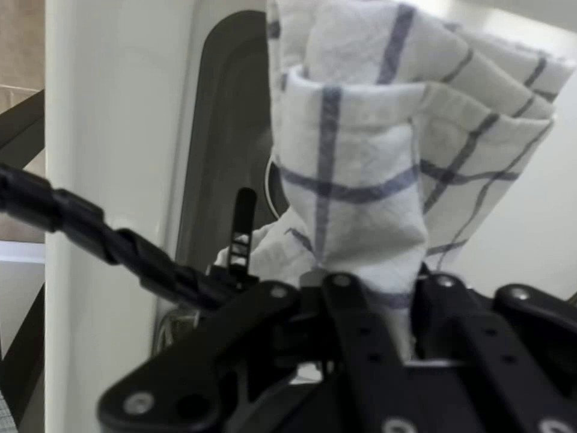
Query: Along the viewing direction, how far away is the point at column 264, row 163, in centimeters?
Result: 32 cm
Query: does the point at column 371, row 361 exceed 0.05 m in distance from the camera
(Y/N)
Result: Y
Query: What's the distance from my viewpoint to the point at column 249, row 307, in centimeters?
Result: 11 cm
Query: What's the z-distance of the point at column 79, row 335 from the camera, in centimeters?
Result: 32 cm
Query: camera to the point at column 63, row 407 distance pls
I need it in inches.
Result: 13 in
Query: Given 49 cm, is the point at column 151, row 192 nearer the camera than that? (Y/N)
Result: Y
